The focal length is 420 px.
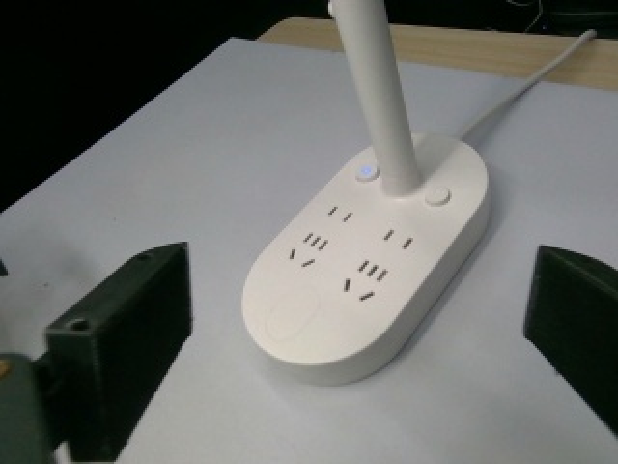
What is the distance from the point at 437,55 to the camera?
0.416 metres

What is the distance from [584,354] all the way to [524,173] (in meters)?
0.221

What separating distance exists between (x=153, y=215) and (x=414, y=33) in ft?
1.106

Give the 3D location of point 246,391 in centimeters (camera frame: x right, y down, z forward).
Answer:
(-3.6, 9.2, 24.3)

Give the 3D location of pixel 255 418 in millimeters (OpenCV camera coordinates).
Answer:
(-29, 102, 230)

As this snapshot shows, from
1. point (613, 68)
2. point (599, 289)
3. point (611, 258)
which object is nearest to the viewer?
point (599, 289)

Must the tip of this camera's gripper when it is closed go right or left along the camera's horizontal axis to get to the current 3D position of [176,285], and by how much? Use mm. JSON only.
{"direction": "left", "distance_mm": 39}

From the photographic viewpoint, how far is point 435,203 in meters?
0.240

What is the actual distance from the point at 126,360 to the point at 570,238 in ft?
0.790

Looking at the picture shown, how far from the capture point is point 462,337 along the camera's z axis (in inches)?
8.59

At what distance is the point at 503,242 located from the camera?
24.5 cm

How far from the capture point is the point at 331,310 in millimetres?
221

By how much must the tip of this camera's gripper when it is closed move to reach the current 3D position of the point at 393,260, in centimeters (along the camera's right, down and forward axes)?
(3.5, 0.9, 11.5)

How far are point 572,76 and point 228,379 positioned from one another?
345 mm

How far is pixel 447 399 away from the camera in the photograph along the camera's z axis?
0.202 metres

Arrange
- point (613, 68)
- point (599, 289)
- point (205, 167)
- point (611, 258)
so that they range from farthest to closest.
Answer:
point (205, 167) > point (613, 68) > point (611, 258) > point (599, 289)

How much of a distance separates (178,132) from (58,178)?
6.28 inches

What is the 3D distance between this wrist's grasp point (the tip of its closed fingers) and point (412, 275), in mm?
115

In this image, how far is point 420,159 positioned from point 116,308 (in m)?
0.233

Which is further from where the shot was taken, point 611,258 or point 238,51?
point 238,51

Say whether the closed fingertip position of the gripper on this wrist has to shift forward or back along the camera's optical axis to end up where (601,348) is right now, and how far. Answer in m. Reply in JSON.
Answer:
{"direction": "back", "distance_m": 0.037}

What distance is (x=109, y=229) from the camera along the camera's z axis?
39.5 centimetres

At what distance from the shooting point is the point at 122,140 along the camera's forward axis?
1.657 feet

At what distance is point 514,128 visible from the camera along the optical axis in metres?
0.301

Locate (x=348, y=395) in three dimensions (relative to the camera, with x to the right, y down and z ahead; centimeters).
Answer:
(2.1, 8.6, 22.0)

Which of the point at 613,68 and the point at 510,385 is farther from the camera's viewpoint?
the point at 613,68

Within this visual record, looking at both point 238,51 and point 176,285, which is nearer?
point 176,285
